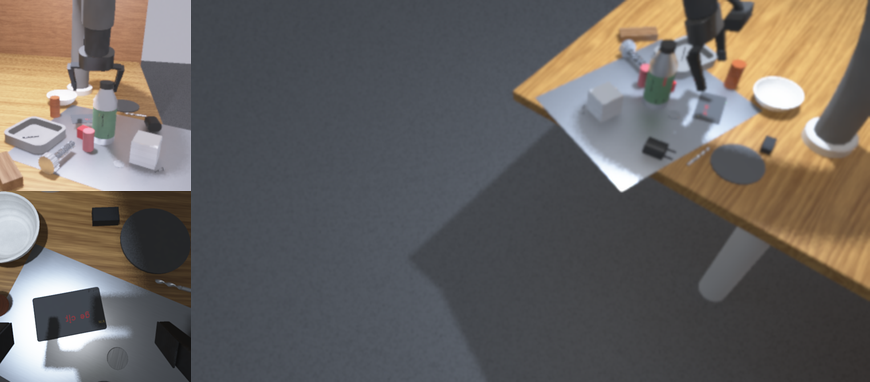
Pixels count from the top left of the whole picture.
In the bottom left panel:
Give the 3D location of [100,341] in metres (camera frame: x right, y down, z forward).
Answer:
(0.006, 0.067, 0.191)

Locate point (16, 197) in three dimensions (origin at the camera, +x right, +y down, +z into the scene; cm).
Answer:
(-9.9, -11.1, 19.1)

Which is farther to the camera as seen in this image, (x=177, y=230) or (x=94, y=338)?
(x=177, y=230)

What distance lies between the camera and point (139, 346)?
0.194m

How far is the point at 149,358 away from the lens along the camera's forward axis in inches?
7.57

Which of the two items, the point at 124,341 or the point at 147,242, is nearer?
the point at 124,341

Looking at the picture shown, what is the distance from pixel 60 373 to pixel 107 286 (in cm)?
11.9

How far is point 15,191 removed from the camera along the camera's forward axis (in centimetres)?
22.2

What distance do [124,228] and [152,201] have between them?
0.065 m

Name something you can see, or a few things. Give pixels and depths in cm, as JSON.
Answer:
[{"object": "block", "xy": [105, 216], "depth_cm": 20.9}, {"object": "card", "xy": [68, 314], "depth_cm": 19.3}, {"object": "coin", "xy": [117, 358], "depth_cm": 18.7}, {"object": "coaster", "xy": [155, 241], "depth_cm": 21.9}]

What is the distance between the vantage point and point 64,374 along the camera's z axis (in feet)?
0.592

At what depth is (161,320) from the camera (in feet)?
0.664

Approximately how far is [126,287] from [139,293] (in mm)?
19

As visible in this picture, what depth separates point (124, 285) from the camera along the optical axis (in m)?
0.207

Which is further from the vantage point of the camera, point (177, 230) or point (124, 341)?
point (177, 230)

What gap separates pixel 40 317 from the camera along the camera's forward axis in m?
0.190

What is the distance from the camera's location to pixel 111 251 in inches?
8.50

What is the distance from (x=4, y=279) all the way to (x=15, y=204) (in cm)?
9.9
